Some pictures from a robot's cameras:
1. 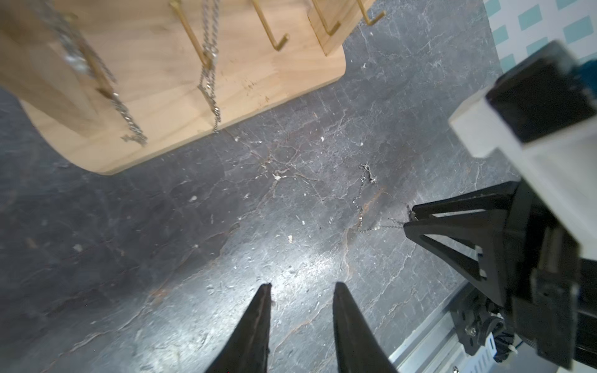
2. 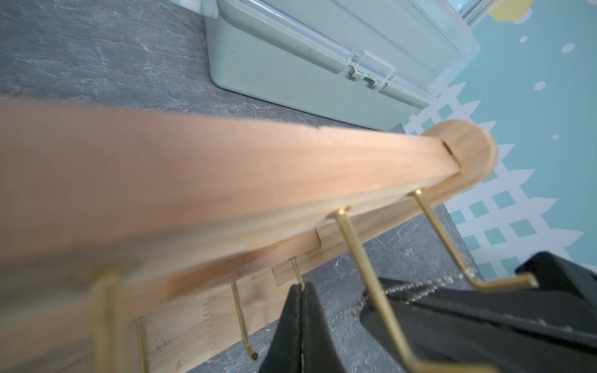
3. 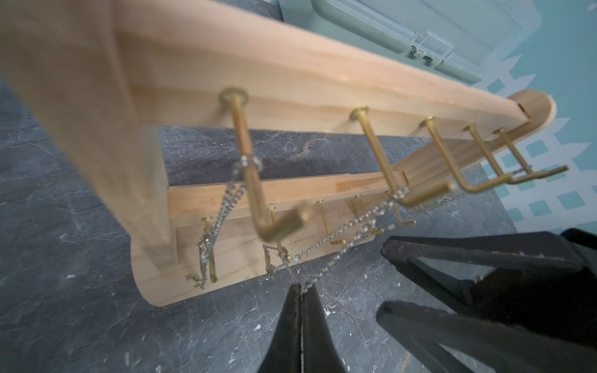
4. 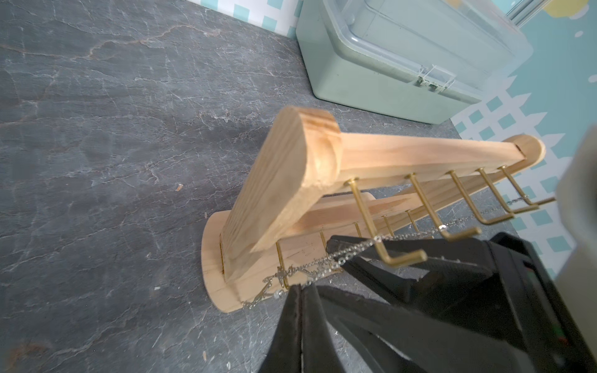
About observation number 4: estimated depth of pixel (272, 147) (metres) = 0.072
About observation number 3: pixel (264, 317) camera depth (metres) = 0.186
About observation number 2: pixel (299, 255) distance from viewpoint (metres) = 0.137
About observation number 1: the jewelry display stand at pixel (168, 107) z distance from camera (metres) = 0.153
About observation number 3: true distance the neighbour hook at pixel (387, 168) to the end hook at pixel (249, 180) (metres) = 0.041
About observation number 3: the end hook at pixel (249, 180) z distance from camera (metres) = 0.040
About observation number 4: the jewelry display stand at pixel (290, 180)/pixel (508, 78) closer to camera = jewelry display stand at pixel (290, 180)
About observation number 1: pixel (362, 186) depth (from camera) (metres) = 0.238
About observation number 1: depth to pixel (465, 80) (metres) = 0.361
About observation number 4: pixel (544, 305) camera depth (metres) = 0.092
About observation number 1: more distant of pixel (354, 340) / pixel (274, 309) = pixel (274, 309)
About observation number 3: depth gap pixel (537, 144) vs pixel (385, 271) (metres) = 0.228
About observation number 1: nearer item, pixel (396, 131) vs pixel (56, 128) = pixel (56, 128)
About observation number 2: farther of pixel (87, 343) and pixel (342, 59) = pixel (342, 59)
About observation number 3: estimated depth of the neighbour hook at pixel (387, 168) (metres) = 0.060
